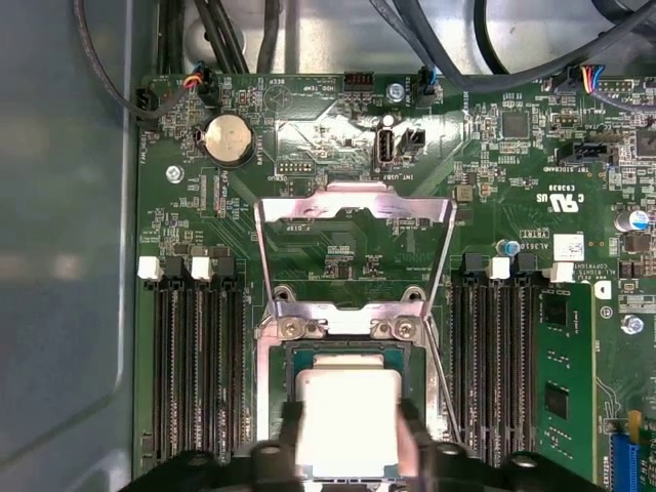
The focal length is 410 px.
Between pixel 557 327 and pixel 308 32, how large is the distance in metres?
0.17

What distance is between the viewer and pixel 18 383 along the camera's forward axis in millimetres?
111

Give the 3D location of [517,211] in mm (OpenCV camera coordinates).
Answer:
(82, -16, 173)

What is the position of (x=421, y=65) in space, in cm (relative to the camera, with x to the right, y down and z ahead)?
(4.5, -8.7, 18.9)

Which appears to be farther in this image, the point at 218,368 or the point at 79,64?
the point at 218,368

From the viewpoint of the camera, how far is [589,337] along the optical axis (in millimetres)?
140

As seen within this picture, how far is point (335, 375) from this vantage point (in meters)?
0.16

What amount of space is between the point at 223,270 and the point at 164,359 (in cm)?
4.8

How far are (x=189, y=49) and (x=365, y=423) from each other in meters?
0.18

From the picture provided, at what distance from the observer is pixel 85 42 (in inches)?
5.34

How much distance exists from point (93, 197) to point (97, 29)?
0.06 metres

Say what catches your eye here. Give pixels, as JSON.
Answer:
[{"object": "cpu cover", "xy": [353, 205]}]

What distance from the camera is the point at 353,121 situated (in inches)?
6.87

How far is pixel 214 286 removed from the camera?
0.547ft

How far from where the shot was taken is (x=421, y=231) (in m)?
0.17

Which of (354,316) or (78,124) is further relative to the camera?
(354,316)

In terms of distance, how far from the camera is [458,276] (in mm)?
169

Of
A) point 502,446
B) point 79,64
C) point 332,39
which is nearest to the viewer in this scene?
point 79,64
